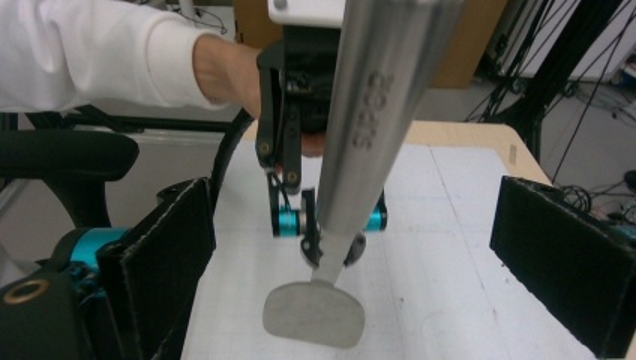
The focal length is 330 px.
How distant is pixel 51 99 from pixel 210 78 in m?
0.191

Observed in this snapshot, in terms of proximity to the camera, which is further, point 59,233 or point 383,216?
point 59,233

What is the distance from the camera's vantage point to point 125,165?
48.9 centimetres

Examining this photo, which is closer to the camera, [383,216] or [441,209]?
[383,216]

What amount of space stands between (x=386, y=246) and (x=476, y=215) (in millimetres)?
167

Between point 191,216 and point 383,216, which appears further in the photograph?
point 383,216

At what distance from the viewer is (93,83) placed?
331 mm

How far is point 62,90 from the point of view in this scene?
0.341 metres

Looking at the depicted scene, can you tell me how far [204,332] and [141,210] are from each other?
1043 millimetres

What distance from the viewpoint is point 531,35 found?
1142 millimetres

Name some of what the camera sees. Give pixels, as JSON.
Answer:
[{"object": "handle", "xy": [375, 128]}]

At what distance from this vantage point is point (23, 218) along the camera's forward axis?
124.8 centimetres

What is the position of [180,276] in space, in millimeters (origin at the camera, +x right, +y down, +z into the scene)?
(-32, 23, 76)

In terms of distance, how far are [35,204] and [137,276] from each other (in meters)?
1.651

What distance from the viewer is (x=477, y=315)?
1.337 feet

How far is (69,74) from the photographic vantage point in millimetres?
333

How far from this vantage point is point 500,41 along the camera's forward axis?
192.1 centimetres

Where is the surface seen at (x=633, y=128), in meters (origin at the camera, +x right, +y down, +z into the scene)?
(1.816, -0.294, 1.865)
